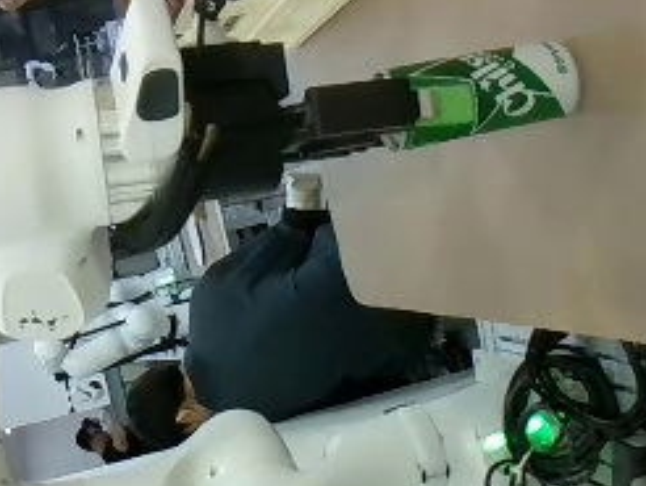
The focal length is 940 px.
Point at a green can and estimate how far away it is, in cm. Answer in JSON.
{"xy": [502, 88], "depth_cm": 57.5}
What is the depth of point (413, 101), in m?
0.545
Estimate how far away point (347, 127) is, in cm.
53.6
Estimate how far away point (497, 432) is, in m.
1.041
